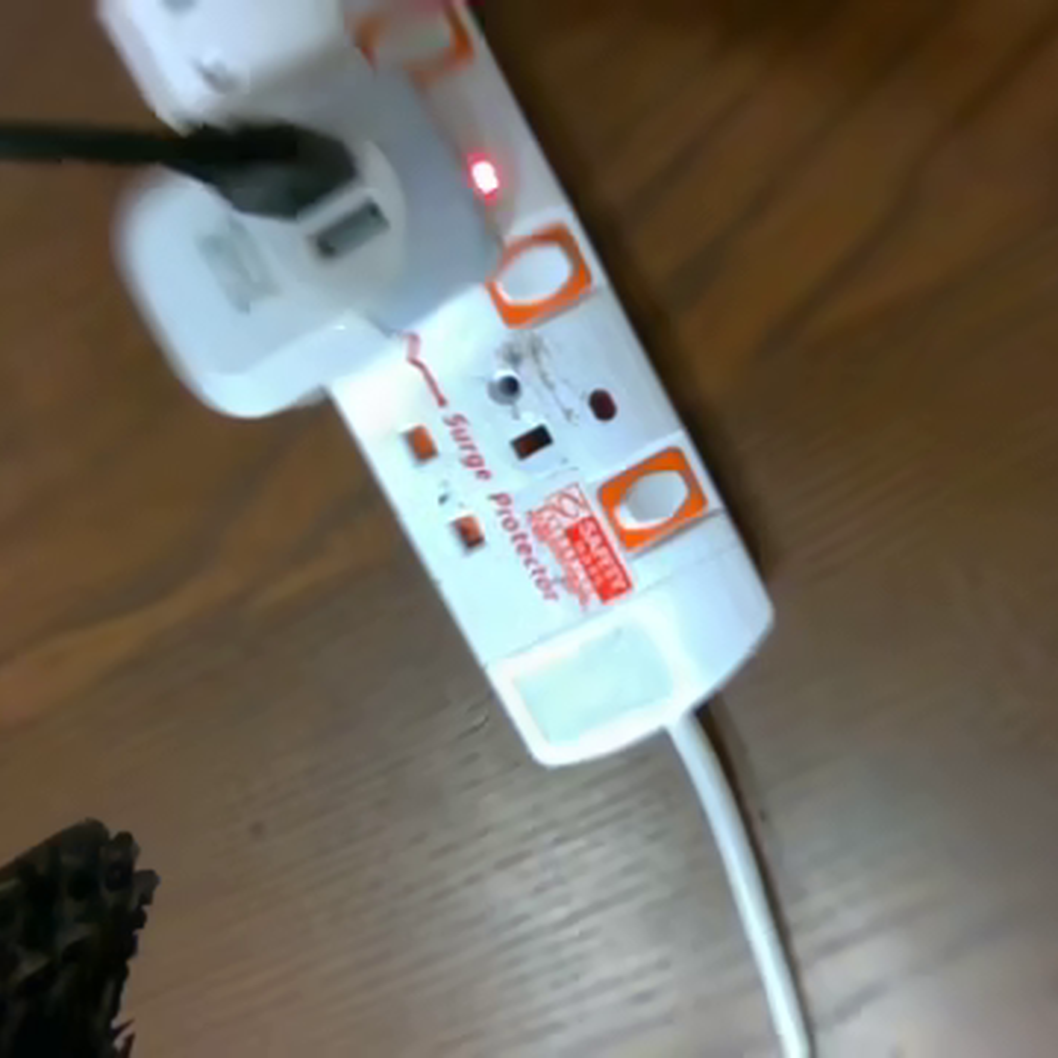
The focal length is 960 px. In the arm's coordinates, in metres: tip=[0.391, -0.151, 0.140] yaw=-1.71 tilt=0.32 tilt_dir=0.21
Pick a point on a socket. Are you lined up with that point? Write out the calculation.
Socket: pixel (565, 501)
Going straight down, the gripper lands at: (632, 615)
Error right in the image: about -0.015 m
Error up in the image: about 0.025 m
Image right, in the arm's axes = (cos(yaw), sin(yaw)) = (cos(-1.71), sin(-1.71)) = (-0.139, -0.990)
Image up, in the arm's axes = (-sin(yaw), cos(yaw)) = (0.990, -0.139)
Move = error right * image right + error up * image up = -0.015 * (-0.139, -0.990) + 0.025 * (0.990, -0.139) = (0.027, 0.011) m
New position = tip + move = (0.391, -0.151) + (0.027, 0.011) = (0.418, -0.140) m
Distance to move = sqrt(0.027^2 + 0.011^2) = 0.029 m
Lined up (within 0.02 m)? 0.029 >= 0.02, so no
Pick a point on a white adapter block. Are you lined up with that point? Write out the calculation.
White adapter block: pixel (263, 268)
Going straight down, the gripper lands at: (632, 615)
Error right in the image: about -0.065 m
Error up in the image: about 0.071 m
Image right, in the arm's axes = (cos(yaw), sin(yaw)) = (cos(-1.71), sin(-1.71)) = (-0.139, -0.990)
Image up, in the arm's axes = (-sin(yaw), cos(yaw)) = (0.990, -0.139)
Move = error right * image right + error up * image up = -0.065 * (-0.139, -0.990) + 0.071 * (0.990, -0.139) = (0.079, 0.054) m
New position = tip + move = (0.391, -0.151) + (0.079, 0.054) = (0.470, -0.097) m
Distance to move = sqrt(0.079^2 + 0.054^2) = 0.096 m
Lined up (within 0.02 m)? 0.096 >= 0.02, so no
